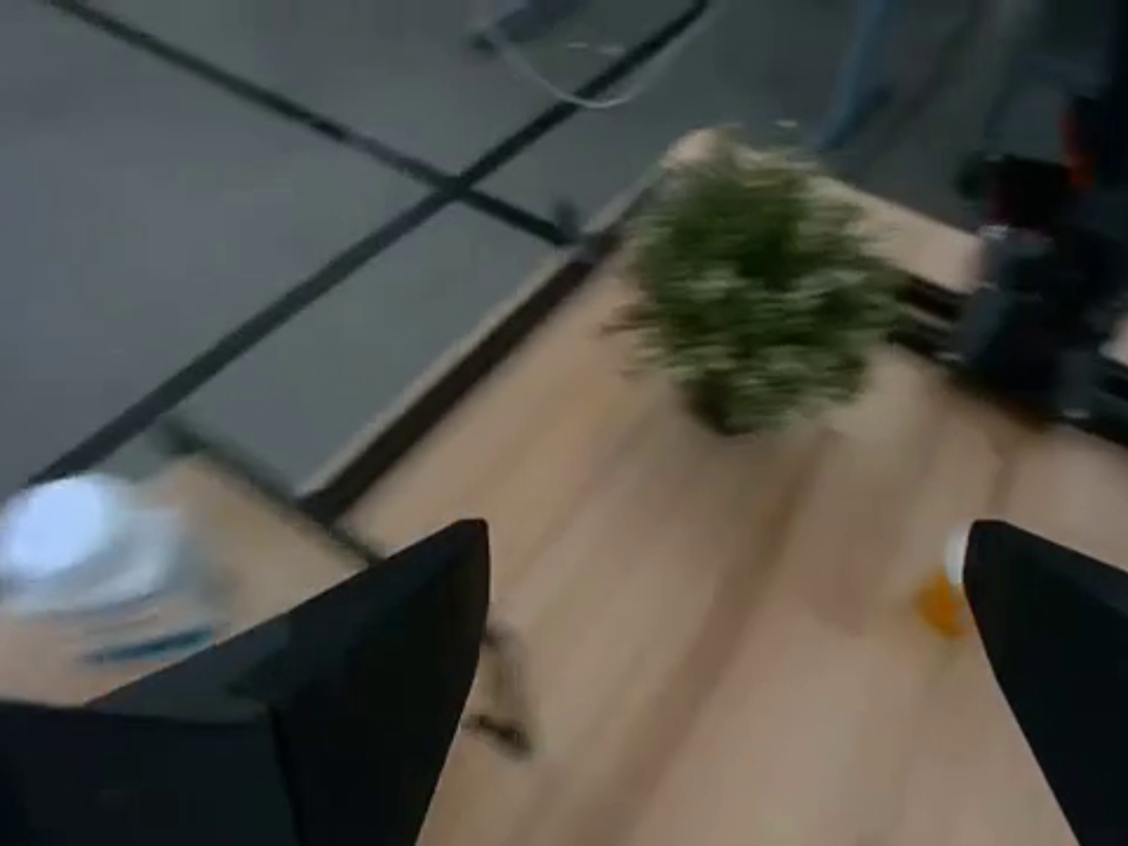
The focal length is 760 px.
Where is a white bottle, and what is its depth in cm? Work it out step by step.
Position in the image: (90, 555)
Opposite edges: (71, 631), (143, 501)
Span in pixels = √((143 - 71)² + (631 - 501)²) = 149 px
True span ≈ 5.3 cm
Depth = focal length × true span / span in pixels = 760 × 5.3 / 149 = 27.0 cm
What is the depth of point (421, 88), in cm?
240.8
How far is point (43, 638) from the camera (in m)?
0.310
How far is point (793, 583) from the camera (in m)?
0.516
